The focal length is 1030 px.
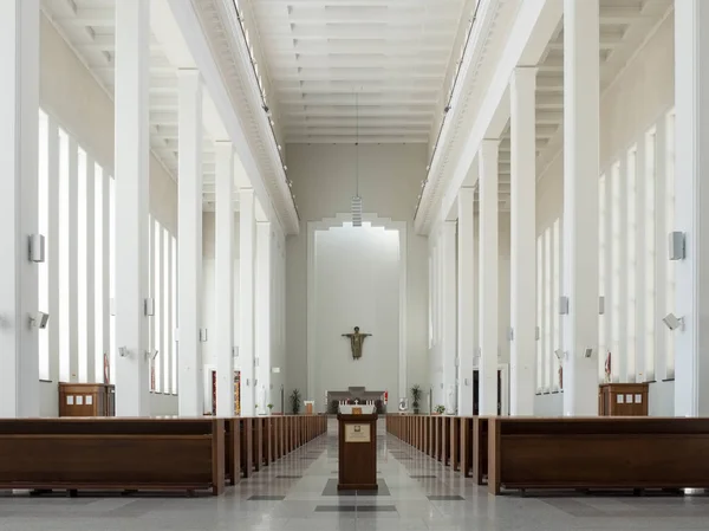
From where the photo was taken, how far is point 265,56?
87.9 ft

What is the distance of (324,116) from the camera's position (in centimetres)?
3309

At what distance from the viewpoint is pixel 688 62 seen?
31.8 feet

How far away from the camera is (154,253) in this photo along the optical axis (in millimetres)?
30156

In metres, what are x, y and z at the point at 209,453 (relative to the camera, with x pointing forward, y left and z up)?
(9.15, 1.29, -1.67)

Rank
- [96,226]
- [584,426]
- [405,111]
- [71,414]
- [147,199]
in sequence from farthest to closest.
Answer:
[405,111], [96,226], [71,414], [147,199], [584,426]

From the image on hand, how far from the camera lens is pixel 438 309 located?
33.7 meters

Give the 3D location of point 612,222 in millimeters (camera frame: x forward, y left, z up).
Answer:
(22984, -5780, 952)

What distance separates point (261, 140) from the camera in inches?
974

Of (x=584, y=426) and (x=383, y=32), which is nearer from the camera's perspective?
(x=584, y=426)

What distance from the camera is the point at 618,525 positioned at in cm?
662

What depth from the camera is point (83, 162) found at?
21.9 metres

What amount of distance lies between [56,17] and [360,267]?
22802mm

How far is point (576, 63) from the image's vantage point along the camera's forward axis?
1258 centimetres

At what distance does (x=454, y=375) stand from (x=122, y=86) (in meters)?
18.8

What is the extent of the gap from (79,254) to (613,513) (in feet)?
53.9

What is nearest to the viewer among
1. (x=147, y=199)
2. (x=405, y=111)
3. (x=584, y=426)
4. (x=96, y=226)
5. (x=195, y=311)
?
(x=584, y=426)

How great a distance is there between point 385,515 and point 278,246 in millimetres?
27705

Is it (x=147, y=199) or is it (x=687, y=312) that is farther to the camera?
(x=147, y=199)

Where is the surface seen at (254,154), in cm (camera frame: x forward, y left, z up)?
(2528, 246, 274)

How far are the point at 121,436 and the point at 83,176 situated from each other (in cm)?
1382

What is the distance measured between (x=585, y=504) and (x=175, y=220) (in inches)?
1026

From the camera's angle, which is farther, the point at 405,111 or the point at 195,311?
the point at 405,111
